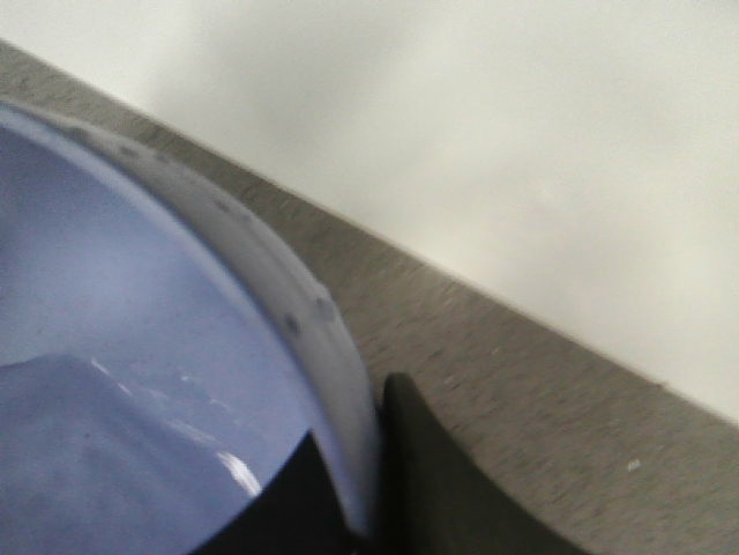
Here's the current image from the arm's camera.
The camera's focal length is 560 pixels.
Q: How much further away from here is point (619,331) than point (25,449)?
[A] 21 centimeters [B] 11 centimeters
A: A
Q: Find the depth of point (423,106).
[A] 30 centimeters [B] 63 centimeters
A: A
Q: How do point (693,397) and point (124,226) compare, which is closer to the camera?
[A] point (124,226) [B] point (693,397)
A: A
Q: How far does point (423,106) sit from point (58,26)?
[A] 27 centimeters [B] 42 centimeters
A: A
